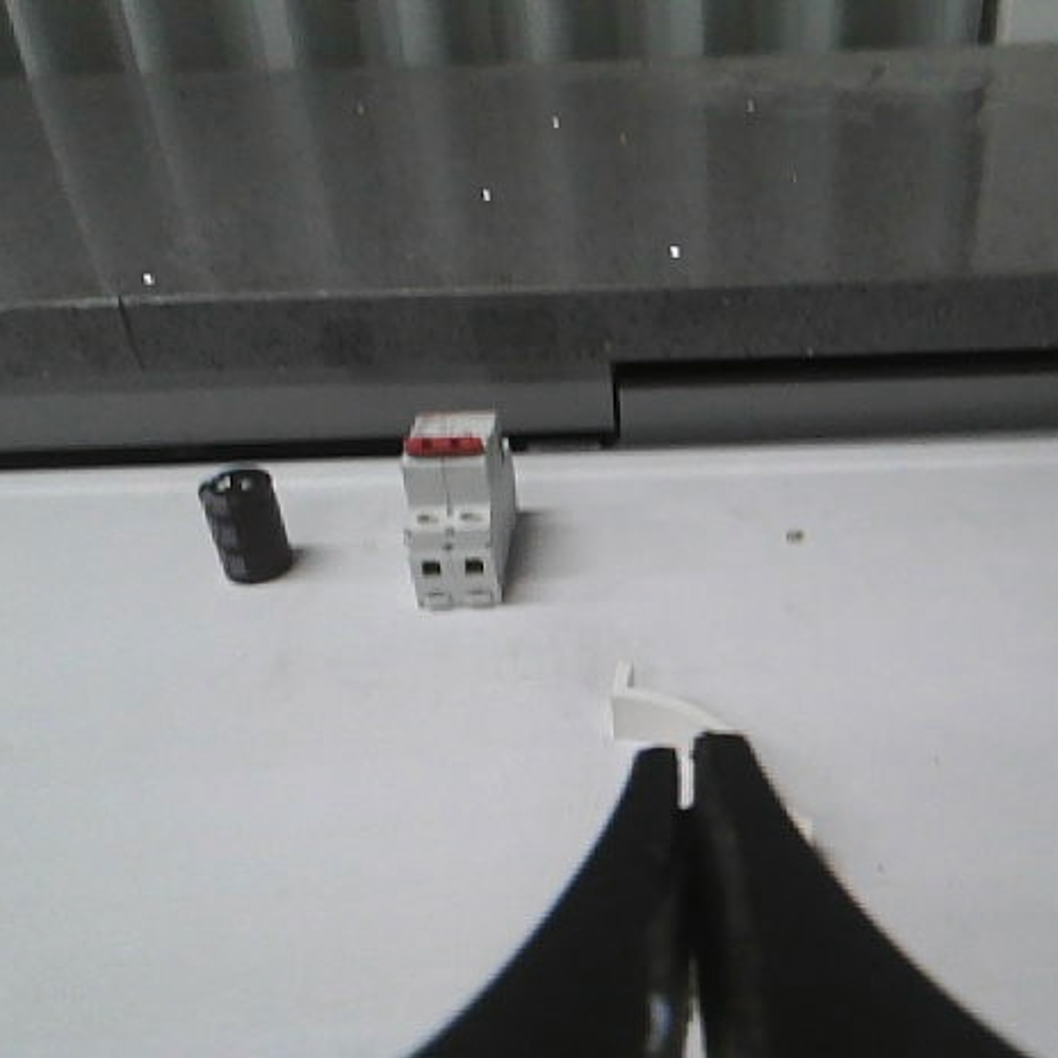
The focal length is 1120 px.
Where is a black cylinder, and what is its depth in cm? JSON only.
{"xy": [240, 502], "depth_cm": 47.9}
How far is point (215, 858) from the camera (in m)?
0.372
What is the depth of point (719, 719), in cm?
42.0
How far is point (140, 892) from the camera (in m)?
0.361
